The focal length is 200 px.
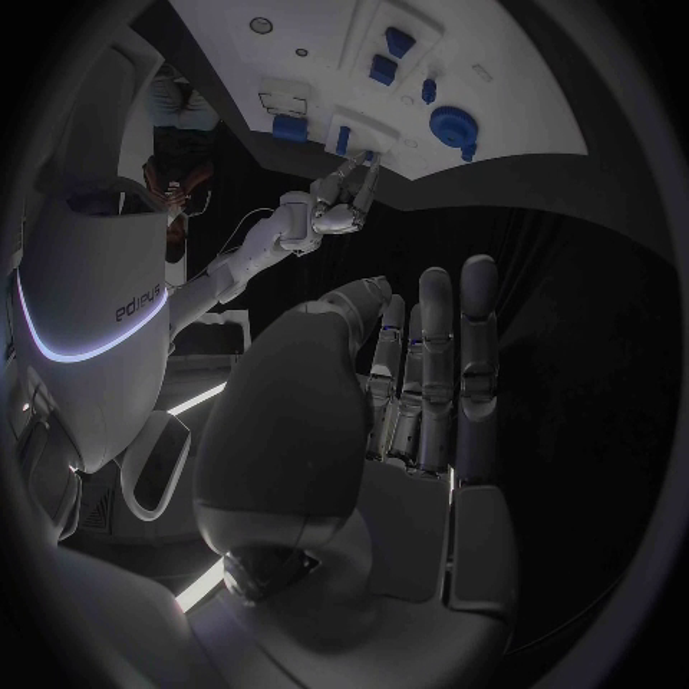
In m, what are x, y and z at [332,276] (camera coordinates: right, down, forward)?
(-0.112, -0.420, 1.423)

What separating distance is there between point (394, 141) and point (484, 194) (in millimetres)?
211

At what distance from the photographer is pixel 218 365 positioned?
11.003 feet

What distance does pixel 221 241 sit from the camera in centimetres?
108.3

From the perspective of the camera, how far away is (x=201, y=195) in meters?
0.929

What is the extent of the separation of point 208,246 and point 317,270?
81.4cm

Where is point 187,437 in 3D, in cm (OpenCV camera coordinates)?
(-36.0, 16.5, 33.2)

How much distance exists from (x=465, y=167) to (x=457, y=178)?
0.178 ft

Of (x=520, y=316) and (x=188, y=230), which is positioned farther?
(x=188, y=230)

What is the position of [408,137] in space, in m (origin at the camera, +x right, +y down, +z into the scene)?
(0.099, -0.269, 0.234)

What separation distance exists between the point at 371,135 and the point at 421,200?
334 millimetres

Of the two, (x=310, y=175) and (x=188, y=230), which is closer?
(x=310, y=175)

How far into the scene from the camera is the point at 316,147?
0.365 meters

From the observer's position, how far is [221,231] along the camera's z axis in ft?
3.440

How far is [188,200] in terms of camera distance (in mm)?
871

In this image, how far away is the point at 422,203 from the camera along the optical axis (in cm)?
52.5

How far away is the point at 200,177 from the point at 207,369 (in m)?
3.145

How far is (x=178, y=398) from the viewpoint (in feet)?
7.233

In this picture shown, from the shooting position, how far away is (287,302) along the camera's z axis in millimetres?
1465

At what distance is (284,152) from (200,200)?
1019mm
